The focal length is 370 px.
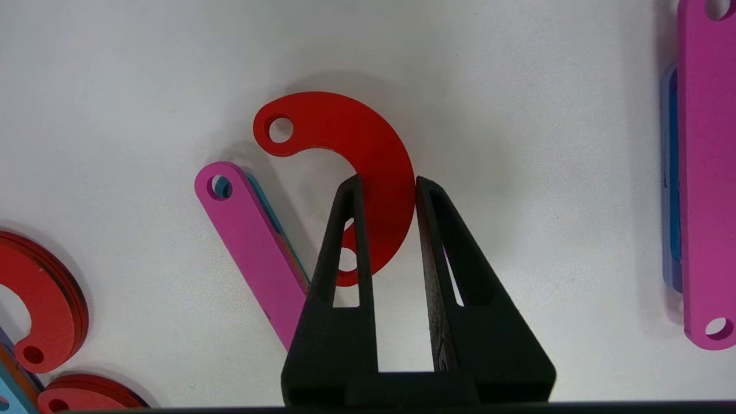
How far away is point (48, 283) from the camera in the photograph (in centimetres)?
15.6

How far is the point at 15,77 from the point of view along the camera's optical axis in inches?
5.58

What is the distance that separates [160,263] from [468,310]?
137mm

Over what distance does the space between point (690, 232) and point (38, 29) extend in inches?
9.69

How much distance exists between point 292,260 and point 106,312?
9.6cm

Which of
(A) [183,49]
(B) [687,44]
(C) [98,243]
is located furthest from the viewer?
(C) [98,243]

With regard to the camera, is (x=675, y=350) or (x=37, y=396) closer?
(x=675, y=350)

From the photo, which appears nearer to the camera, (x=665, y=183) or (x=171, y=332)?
(x=665, y=183)

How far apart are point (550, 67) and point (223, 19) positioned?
0.116 meters

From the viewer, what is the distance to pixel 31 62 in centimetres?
14.0

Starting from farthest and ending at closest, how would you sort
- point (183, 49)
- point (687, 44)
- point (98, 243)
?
point (98, 243) > point (183, 49) > point (687, 44)

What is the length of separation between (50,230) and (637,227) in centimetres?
24.1

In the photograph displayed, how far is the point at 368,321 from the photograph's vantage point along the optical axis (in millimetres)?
77

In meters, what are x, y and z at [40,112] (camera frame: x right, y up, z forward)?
(-0.130, 0.038, 0.145)

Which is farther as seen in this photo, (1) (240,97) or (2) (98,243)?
(2) (98,243)

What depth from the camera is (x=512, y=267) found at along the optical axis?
149 millimetres

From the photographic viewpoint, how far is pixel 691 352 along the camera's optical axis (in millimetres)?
154

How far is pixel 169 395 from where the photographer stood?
17.9cm

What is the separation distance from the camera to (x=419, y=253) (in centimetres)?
15.0

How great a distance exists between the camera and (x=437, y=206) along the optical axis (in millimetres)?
113

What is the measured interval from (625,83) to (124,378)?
0.810 ft

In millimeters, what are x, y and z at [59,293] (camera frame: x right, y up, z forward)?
(-133, -37, 157)

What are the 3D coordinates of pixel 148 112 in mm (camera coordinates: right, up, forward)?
(-85, 37, 142)
